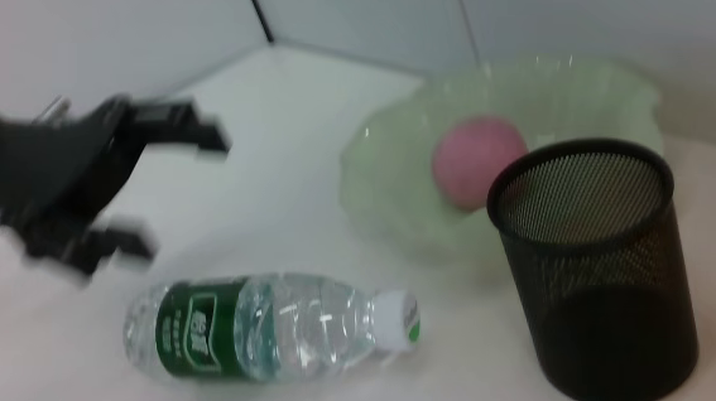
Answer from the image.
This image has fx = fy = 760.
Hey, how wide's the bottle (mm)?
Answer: around 60 millimetres
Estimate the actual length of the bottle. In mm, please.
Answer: around 183 millimetres
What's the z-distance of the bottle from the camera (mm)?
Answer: around 432 millimetres
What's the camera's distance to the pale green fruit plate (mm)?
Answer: around 573 millimetres
